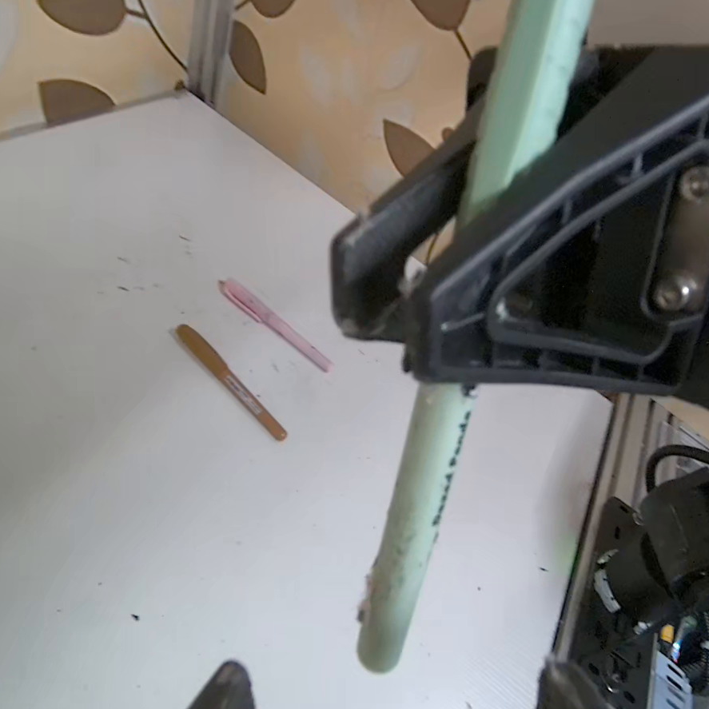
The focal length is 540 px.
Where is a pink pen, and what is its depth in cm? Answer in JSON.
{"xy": [239, 295], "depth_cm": 54.5}
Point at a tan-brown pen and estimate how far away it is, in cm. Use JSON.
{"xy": [197, 344], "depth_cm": 48.4}
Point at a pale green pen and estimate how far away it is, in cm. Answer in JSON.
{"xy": [554, 8], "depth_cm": 8.0}
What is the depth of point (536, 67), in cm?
8.3
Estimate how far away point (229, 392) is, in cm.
47.6
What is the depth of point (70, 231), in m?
0.516
